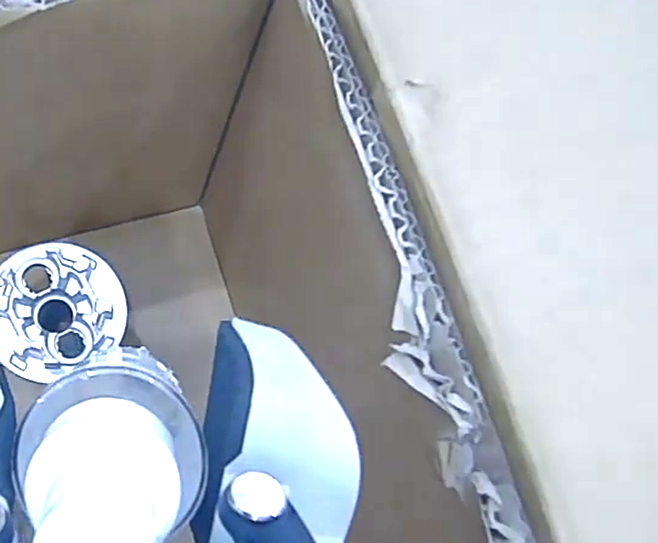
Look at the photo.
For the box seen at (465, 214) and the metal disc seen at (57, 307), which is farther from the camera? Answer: The metal disc, it's more distant.
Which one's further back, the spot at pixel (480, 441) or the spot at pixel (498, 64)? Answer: The spot at pixel (498, 64) is more distant.
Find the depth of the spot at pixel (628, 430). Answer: 15.3 cm, roughly.
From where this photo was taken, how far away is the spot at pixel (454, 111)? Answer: 16.6 cm.
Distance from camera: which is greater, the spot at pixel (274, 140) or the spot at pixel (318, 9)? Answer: I think the spot at pixel (274, 140).
